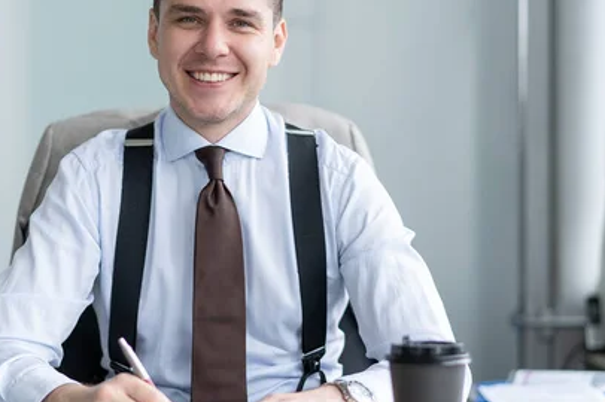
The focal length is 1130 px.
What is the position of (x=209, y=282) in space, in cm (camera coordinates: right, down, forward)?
(-13, 12, 161)

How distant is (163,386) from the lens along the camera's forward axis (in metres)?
1.70

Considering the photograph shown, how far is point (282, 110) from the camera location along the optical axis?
6.73 ft

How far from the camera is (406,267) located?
1603 millimetres

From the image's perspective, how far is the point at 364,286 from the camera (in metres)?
1.63

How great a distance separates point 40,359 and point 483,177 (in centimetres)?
220

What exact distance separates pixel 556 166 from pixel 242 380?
6.48 feet

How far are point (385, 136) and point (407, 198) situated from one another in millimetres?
200

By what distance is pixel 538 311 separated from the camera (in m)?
3.39

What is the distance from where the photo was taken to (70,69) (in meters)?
3.20

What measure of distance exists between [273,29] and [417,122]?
5.42 feet

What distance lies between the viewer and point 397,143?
3411mm

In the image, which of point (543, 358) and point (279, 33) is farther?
point (543, 358)

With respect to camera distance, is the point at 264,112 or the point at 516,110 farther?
the point at 516,110

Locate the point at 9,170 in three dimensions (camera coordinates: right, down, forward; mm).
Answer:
(-828, -86, 3175)

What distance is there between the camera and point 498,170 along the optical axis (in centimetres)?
345

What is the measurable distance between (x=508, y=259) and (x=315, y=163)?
1809 mm

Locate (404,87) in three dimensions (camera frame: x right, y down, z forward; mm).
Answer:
(305, -341, 3403)

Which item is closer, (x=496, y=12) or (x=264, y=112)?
(x=264, y=112)

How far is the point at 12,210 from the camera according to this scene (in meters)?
3.18

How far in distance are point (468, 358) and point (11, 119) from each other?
2338 millimetres
